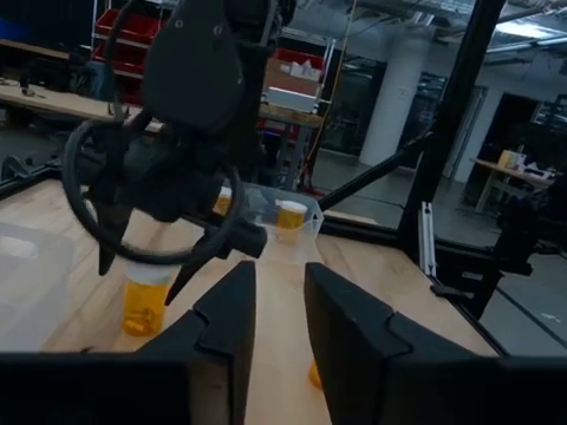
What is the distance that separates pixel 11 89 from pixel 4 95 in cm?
24.9

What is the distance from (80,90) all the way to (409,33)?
4.076 metres

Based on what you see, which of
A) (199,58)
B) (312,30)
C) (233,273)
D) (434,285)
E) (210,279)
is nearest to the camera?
(233,273)

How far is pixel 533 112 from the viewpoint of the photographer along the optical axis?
515.7 cm

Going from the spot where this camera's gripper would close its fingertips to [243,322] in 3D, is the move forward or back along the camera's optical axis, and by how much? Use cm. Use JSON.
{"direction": "back", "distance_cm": 3.7}

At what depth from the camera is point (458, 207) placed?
4769mm

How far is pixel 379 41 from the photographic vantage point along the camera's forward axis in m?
4.938

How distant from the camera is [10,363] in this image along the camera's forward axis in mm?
34

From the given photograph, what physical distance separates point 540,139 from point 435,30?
6.096ft

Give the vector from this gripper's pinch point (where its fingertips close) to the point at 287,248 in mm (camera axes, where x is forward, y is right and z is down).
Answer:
(496, 5, 37)

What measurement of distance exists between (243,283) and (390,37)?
216.16 inches

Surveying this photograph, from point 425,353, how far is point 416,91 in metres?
5.562

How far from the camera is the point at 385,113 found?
5086 mm

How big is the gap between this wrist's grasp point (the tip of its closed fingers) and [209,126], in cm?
15.9

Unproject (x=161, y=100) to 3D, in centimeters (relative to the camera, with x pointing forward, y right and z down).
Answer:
(23.8, -7.8, -7.1)

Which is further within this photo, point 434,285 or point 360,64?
point 360,64

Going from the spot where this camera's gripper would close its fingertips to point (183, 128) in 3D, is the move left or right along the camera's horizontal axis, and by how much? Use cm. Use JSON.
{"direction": "left", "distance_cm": 6.6}

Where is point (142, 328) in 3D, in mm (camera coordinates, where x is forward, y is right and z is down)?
(361, -138, 114)

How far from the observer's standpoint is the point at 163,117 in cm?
23.4

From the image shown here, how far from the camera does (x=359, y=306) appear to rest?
0.078 m

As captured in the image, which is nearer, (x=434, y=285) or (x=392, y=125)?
(x=434, y=285)

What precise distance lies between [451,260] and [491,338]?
27.3cm

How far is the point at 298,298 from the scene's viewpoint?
0.521m

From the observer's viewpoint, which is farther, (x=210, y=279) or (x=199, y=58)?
(x=210, y=279)

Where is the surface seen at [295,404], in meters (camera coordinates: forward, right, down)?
(0.340, 0.011, 0.171)

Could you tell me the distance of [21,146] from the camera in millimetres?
3126

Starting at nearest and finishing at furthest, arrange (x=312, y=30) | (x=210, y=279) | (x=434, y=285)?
(x=210, y=279) < (x=434, y=285) < (x=312, y=30)
